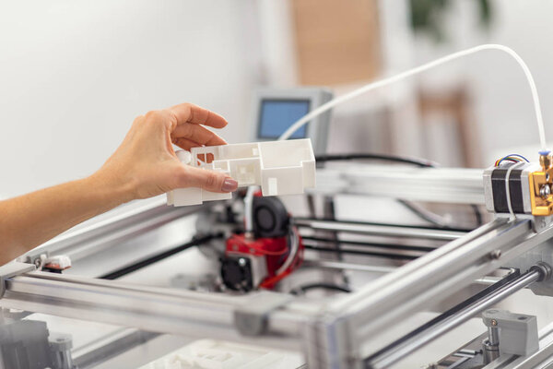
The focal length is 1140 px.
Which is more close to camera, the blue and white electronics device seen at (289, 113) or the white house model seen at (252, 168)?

white house model

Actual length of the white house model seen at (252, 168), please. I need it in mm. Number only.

150

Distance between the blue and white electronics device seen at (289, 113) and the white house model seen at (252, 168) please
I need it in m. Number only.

0.415

